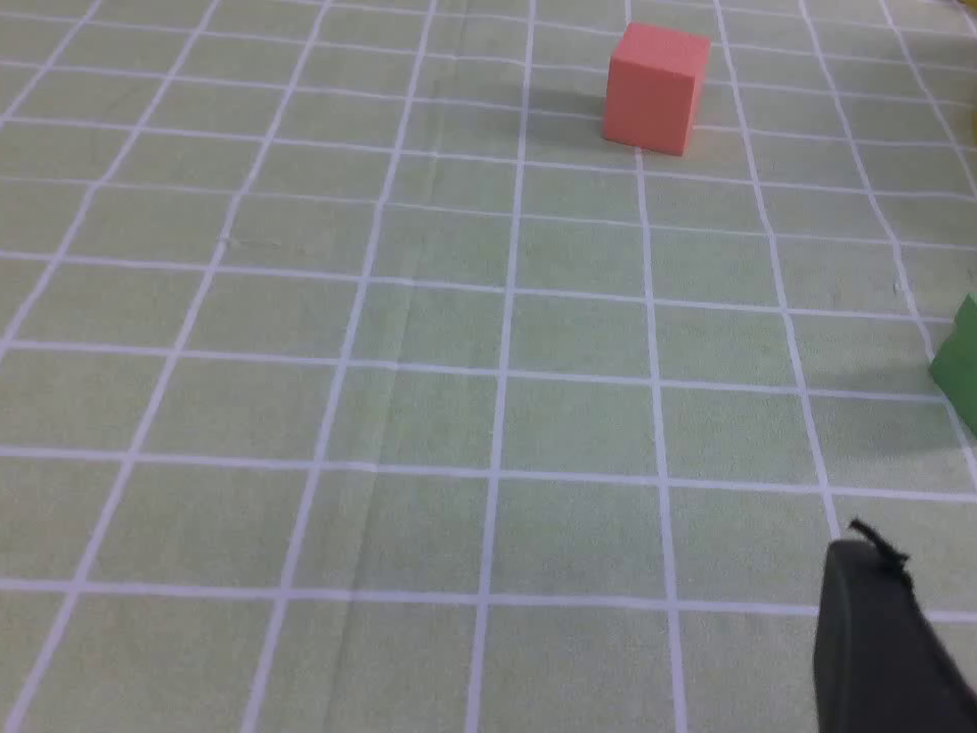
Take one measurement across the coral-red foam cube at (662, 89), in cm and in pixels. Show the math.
Real span ~ 3.7 cm
Endpoints: (607, 77), (698, 98)
Apparent span = sqrt((698 - 607)**2 + (98 - 77)**2) = 93 px
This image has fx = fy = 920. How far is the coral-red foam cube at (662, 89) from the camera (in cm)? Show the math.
Depth = focal length * real span / apparent span = 920 * 3.7 / 93 = 36.6 cm
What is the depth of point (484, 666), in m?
0.22
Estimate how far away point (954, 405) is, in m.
0.30
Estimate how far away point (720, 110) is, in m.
0.41
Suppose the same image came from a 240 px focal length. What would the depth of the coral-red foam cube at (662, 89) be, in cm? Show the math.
Depth = focal length * real span / apparent span = 240 * 3.7 / 93 = 9.5 cm
